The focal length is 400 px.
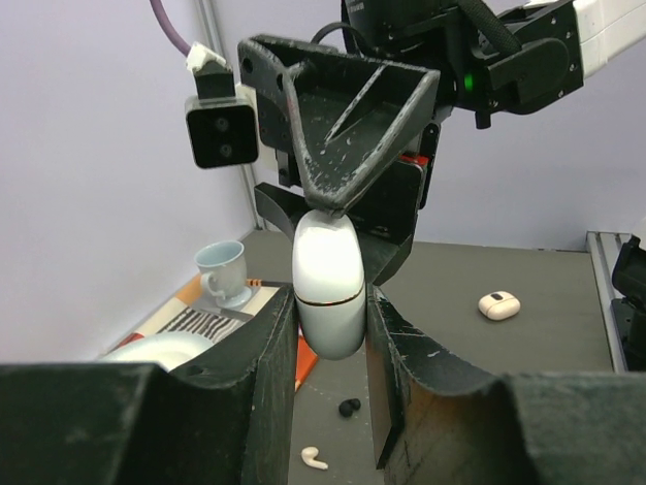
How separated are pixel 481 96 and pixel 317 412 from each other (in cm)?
39.2

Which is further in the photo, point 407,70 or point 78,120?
point 78,120

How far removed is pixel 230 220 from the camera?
96.3cm

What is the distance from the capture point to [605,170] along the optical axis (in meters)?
0.680

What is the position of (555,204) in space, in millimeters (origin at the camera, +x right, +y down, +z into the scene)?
(433, -70, 737)

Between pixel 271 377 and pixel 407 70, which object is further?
pixel 407 70

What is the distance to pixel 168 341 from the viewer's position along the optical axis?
594 millimetres

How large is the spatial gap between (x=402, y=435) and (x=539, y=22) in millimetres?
272

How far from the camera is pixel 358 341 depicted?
0.126 metres

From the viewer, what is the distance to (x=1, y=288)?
0.546m

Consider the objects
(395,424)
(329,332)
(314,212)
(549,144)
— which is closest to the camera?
(395,424)

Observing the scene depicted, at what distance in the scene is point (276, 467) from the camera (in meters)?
0.085

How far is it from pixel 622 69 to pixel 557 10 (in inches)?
19.62

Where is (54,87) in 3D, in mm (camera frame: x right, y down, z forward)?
(-394, -227, 591)

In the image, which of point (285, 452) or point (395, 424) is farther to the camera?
point (285, 452)

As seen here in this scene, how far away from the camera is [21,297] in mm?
567

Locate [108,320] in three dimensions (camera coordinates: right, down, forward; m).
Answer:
(-0.367, 0.134, 0.691)

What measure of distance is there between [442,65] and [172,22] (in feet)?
2.310

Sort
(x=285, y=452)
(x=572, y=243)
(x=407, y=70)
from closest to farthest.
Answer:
(x=285, y=452), (x=407, y=70), (x=572, y=243)

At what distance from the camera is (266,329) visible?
0.101 metres

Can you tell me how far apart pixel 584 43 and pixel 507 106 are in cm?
6.6

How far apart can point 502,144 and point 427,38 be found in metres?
0.546

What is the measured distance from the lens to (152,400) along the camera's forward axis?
36 millimetres
